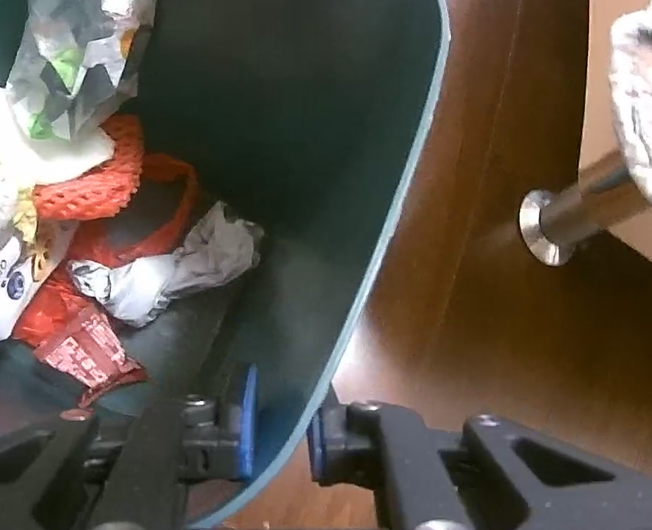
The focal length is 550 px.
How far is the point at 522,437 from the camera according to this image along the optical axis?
87mm

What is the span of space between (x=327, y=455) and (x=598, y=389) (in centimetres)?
50.1

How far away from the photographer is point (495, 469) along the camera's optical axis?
0.077 metres

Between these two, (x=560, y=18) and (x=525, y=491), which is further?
(x=560, y=18)

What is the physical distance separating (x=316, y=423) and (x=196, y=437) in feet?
0.085

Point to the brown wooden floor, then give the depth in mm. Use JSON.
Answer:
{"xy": [478, 338], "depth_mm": 473}

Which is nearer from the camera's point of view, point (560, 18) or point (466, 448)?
point (466, 448)

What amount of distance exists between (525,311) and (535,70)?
292 mm

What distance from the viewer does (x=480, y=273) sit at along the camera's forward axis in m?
0.490

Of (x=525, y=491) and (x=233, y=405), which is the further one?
(x=233, y=405)

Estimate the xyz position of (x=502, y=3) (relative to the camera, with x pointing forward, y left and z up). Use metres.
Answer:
(0.597, -0.224, 0.325)

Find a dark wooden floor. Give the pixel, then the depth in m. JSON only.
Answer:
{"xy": [478, 117], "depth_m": 0.537}

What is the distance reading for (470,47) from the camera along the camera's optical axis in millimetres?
558

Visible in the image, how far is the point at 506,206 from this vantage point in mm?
518

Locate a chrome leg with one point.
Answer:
[574,209]

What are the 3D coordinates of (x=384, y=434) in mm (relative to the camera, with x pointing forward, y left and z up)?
(92, -10, -30)

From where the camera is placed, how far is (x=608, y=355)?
516 mm

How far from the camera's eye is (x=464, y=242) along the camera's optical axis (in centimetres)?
49.4

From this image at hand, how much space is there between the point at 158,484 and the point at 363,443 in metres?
0.044

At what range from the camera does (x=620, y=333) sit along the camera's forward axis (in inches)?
20.79
